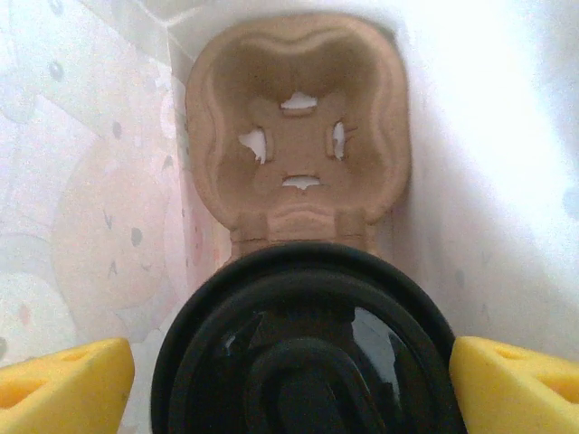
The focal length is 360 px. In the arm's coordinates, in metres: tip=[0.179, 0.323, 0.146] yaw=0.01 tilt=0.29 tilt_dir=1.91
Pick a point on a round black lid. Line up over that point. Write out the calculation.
Round black lid: at (304, 347)
Where the gripper would land: (292, 355)
Error right in the image ≈ 0.004 m
Error up in the image ≈ 0.004 m
Image right, in the arm's axes = (cos(yaw), sin(yaw)) = (cos(0.01), sin(0.01)) = (1.000, 0.010)
Image up, in the arm's axes = (-sin(yaw), cos(yaw)) = (-0.010, 1.000)
Move = error right × image right + error up × image up = 0.004 × (1.000, 0.010) + 0.004 × (-0.010, 1.000) = (0.004, 0.004) m
Target = tip + move = (0.179, 0.323) + (0.004, 0.004) = (0.183, 0.327) m
Length of the move = √(0.004² + 0.004²) = 0.006 m
Lined up before moving (within 0.02 m)? 0.006 < 0.02, so yes
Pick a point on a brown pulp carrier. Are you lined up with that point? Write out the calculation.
Brown pulp carrier: at (293, 117)
Where the gripper would land: (292, 355)
Error right in the image ≈ -0.010 m
Error up in the image ≈ 0.074 m
Image right, in the arm's axes = (cos(yaw), sin(yaw)) = (cos(0.01), sin(0.01)) = (1.000, 0.010)
Image up, in the arm's axes = (-sin(yaw), cos(yaw)) = (-0.010, 1.000)
Move = error right × image right + error up × image up = -0.010 × (1.000, 0.010) + 0.074 × (-0.010, 1.000) = (-0.011, 0.074) m
Target = tip + move = (0.179, 0.323) + (-0.011, 0.074) = (0.168, 0.397) m
Length of the move = √((-0.011)² + 0.074²) = 0.075 m
Lined up (within 0.02 m)? 0.075 ≥ 0.02, so no
